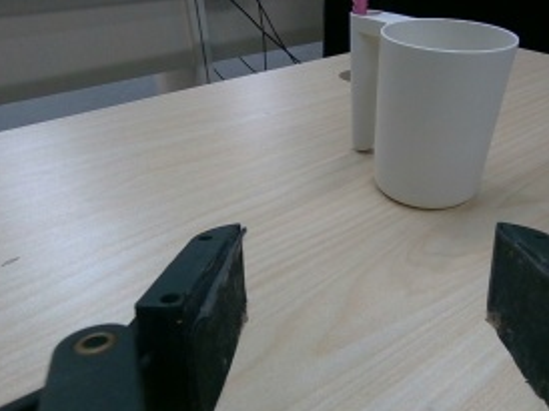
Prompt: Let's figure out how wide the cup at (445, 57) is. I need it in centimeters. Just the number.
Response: 7.1

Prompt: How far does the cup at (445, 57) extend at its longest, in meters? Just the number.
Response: 0.117

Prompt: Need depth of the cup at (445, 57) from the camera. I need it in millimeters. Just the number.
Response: 214

